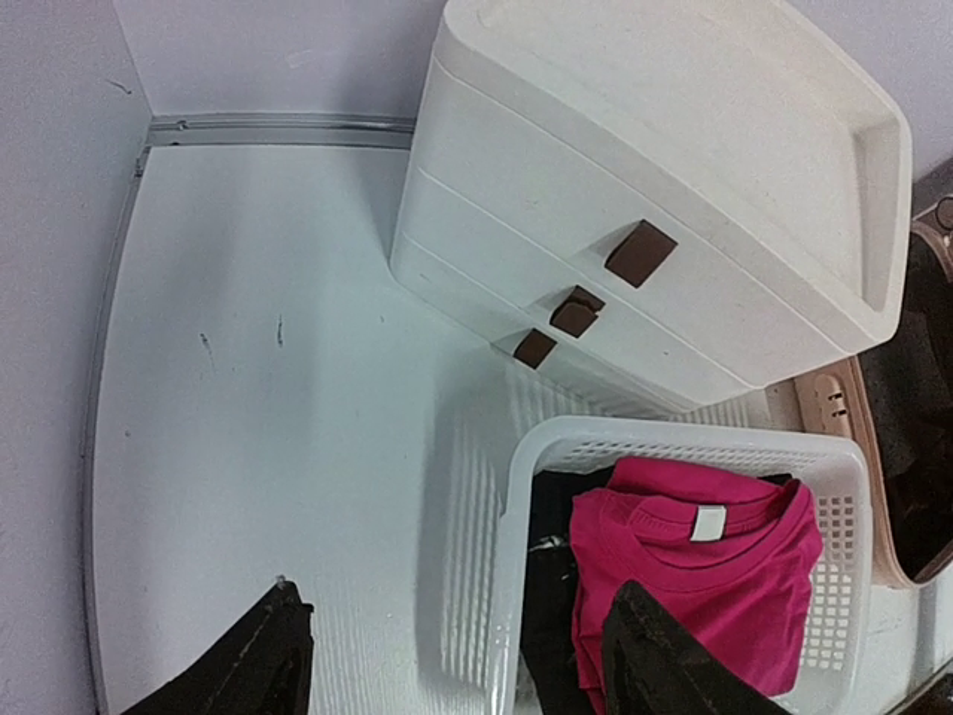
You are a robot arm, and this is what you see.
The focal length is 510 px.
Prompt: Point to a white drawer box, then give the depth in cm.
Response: x=670, y=194, 19 centimetres

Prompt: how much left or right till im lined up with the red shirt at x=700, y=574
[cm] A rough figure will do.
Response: right by 18

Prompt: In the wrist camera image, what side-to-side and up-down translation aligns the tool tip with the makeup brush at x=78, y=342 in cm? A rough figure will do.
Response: not in this picture

